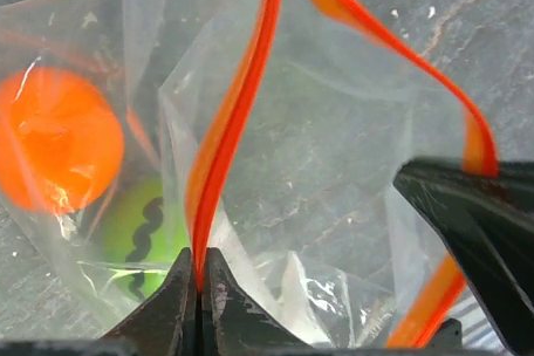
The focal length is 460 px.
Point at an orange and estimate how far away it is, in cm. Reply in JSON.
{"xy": [50, 139], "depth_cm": 28.1}
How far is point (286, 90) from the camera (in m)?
0.359
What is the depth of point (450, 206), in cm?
16.2
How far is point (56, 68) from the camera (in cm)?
28.0
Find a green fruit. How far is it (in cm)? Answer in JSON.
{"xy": [136, 235], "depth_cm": 32.2}
